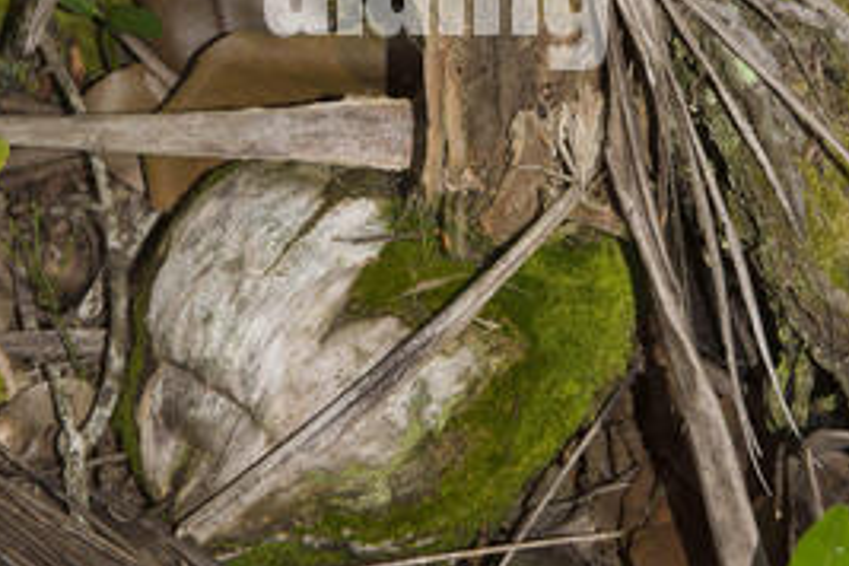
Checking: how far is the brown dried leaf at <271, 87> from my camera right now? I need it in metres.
1.161 m

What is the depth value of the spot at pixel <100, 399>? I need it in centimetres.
109.7 cm

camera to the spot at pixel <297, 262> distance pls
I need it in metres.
1.064 m

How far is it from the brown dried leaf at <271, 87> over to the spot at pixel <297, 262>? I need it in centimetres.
12.8 cm

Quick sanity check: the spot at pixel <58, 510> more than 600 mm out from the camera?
yes

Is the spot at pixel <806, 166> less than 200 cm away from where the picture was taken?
yes

